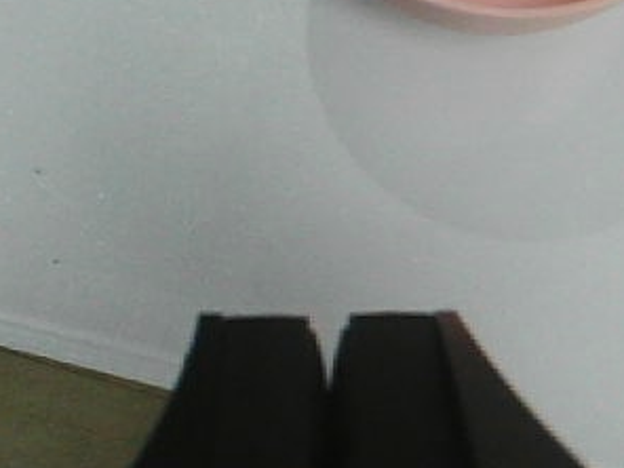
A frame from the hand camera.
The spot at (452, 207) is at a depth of thirty-two centimetres.
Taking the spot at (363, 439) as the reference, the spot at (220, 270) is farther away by twenty-two centimetres.
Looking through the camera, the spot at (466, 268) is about thirty-two centimetres away.
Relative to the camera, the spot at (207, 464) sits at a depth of ten centimetres.
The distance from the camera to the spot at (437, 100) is thirty-three centimetres.
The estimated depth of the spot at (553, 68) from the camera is thirty-three centimetres.
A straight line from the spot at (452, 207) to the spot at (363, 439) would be twenty-three centimetres long.
